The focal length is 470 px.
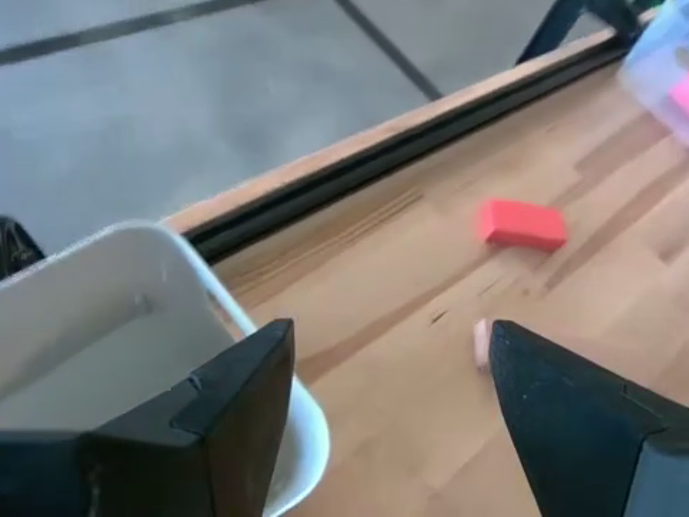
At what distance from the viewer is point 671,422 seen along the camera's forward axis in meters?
0.061

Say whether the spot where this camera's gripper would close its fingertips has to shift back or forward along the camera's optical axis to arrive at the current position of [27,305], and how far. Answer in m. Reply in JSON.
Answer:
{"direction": "forward", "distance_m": 0.096}

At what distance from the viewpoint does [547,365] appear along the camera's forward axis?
0.081 meters

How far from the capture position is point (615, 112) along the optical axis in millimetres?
454

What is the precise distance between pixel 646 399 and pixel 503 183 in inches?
13.05

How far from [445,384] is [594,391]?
8.84 inches

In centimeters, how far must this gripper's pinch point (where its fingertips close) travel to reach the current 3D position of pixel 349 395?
17.4

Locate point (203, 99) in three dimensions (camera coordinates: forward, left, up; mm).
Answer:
(1471, 443, 497)

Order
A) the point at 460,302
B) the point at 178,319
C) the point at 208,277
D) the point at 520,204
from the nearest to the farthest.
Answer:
the point at 208,277 < the point at 178,319 < the point at 460,302 < the point at 520,204

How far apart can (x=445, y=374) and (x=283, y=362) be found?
21.8 cm

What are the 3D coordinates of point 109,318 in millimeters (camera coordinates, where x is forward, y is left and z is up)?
(255, 128, -32)

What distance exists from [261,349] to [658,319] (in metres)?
0.360

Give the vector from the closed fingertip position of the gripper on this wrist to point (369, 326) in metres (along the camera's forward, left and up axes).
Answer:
(0.186, -0.003, -0.023)

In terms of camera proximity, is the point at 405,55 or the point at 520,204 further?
the point at 405,55

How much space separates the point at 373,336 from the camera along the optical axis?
292 mm

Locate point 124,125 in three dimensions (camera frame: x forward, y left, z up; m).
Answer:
(1.364, 0.639, 0.385)

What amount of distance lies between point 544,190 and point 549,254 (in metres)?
0.064

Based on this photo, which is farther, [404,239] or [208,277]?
[404,239]

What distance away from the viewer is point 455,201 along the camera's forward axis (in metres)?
0.359

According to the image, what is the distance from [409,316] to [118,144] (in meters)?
1.283

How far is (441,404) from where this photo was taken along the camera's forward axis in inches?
11.01

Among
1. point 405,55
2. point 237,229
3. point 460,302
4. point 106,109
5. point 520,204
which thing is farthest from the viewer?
point 405,55

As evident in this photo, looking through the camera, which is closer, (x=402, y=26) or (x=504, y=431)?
(x=504, y=431)

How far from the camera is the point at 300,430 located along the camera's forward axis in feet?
0.682

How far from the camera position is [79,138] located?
4.314ft

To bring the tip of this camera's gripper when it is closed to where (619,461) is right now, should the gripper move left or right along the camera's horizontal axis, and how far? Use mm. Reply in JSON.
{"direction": "right", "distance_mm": 25}

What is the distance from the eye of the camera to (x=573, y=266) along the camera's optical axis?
350 millimetres
